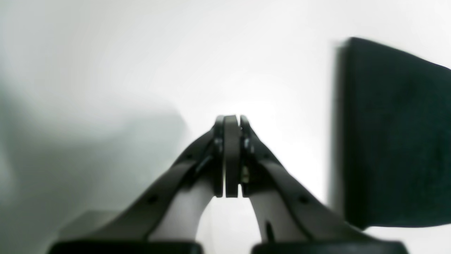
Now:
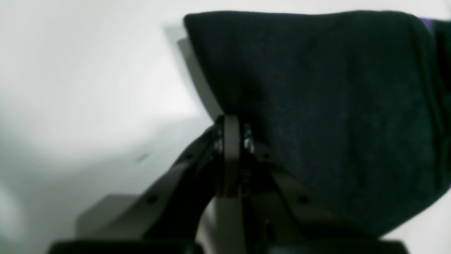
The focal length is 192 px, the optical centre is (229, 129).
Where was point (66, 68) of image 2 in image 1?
[314, 41]
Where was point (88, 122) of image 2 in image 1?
[317, 70]
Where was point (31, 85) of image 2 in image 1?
[298, 43]
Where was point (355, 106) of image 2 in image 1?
out of view
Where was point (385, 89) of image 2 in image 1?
out of view
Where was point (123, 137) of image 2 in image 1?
[330, 84]
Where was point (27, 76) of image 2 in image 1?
[297, 39]
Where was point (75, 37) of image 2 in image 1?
[321, 29]
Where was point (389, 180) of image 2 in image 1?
out of view
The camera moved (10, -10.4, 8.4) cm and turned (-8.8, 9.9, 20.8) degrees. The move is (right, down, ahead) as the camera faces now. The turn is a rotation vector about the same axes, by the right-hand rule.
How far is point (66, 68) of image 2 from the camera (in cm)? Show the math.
Match in image 1: (314, 41)
Lens distortion: small
Without the rotation = (314, 41) rotated by (8.8, -9.9, -20.8) degrees = (241, -13)
Shift in x = 241 - 66 = 175 px
Pixels from centre = 241 - 229 = 12 px
Depth = (focal length * move right - pixels from centre * move ahead) / shift = (192 * 10 - 12 * 8.4) / 175 = (1920 - 100.8) / 175 = 1819.2 / 175 = 10.4 cm
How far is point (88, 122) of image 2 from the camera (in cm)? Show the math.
Match in image 1: (317, 70)
Lens distortion: small
Without the rotation = (317, 70) rotated by (8.8, -9.9, -20.8) degrees = (253, 18)
Shift in x = 253 - 88 = 165 px
Pixels from centre = 253 - 229 = 24 px
Depth = (focal length * move right - pixels from centre * move ahead) / shift = (192 * 10 - 24 * 8.4) / 165 = (1920 - 201.6) / 165 = 1718.4 / 165 = 10.4 cm
